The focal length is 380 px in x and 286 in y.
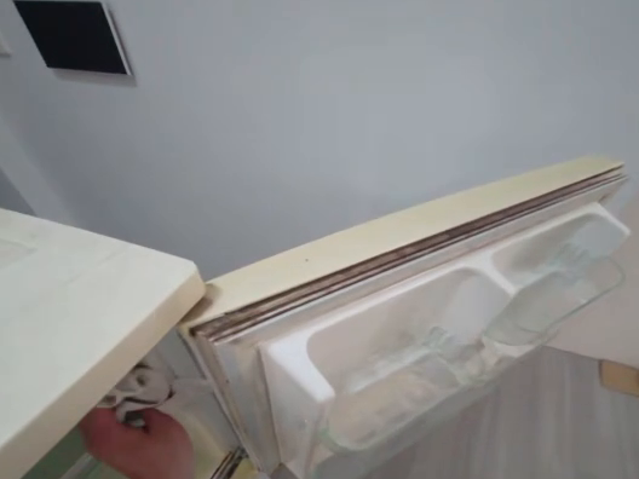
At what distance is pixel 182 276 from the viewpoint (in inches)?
7.70

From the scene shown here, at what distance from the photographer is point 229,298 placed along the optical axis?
0.750 feet

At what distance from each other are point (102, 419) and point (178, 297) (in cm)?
19.8

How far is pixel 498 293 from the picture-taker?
33.5 cm

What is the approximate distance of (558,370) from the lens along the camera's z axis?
1822 mm

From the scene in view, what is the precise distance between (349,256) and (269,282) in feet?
0.21

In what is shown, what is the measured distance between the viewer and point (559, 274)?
1.649 ft

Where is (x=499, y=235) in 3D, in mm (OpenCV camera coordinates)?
(157, -2, 343)

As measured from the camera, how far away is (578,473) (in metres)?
1.34

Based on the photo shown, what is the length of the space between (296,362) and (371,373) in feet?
0.63

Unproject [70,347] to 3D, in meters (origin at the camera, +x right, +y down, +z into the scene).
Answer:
(-0.105, 0.060, 0.146)

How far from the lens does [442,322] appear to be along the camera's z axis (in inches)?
15.98

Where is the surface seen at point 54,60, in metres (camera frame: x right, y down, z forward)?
(-0.532, -0.467, 0.827)

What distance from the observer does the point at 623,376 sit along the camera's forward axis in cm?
180.6

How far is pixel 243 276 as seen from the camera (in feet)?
0.80
